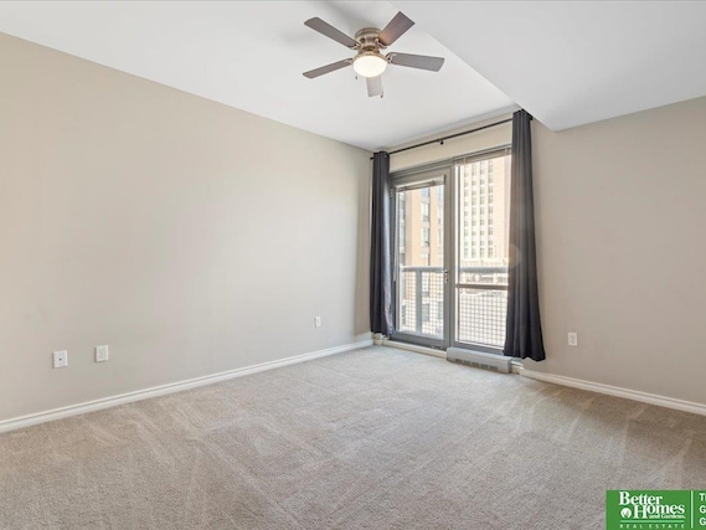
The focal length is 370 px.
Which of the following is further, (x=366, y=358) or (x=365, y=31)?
(x=366, y=358)

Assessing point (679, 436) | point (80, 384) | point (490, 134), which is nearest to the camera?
point (679, 436)

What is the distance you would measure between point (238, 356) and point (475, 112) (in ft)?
11.1

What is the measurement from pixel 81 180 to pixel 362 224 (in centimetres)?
301

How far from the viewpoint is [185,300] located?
3343 mm

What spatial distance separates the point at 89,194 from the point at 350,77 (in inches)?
86.9

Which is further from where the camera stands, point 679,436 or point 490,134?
point 490,134

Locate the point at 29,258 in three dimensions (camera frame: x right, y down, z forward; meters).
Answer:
(-2.21, -0.04, 2.59)

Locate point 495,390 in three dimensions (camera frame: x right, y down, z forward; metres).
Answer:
(1.24, 1.09, 3.20)

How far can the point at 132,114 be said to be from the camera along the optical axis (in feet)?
9.94

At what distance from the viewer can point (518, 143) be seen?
3.53 meters

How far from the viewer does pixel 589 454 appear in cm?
211

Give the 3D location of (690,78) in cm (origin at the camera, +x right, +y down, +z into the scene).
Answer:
(224, -123, 241)

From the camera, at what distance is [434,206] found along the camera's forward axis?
450 centimetres

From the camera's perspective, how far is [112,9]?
2.27 m

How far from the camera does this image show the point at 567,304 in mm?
3347

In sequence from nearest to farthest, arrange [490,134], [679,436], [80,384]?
1. [679,436]
2. [80,384]
3. [490,134]

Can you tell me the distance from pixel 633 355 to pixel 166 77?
4441 millimetres

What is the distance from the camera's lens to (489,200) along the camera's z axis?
157 inches

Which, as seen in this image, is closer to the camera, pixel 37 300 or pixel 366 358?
pixel 37 300

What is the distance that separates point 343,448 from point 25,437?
202cm

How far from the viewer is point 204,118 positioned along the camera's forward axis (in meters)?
3.44

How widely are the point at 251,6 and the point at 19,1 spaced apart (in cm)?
134
